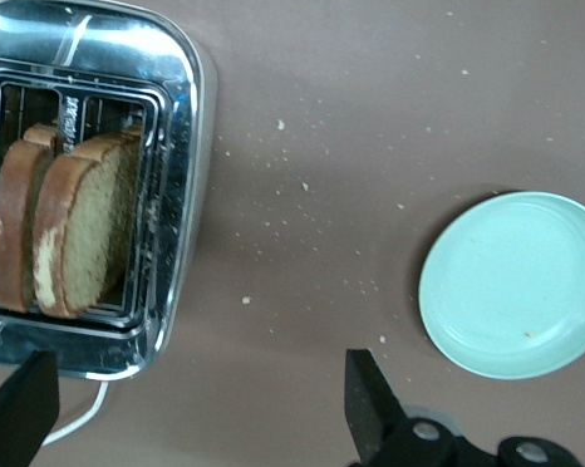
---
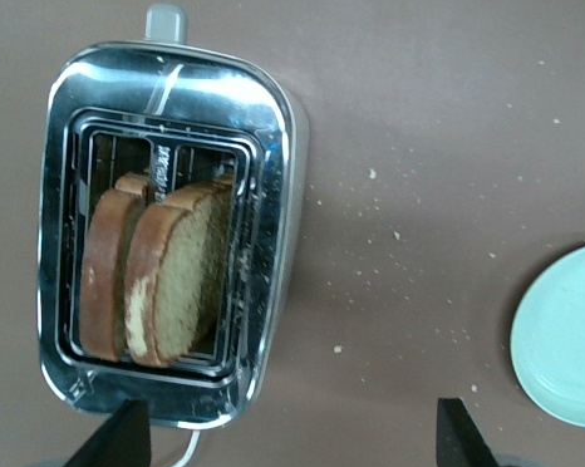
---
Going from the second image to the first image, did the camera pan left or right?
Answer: right
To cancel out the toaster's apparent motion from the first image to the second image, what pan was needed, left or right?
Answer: right
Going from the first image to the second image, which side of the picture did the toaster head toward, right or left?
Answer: right
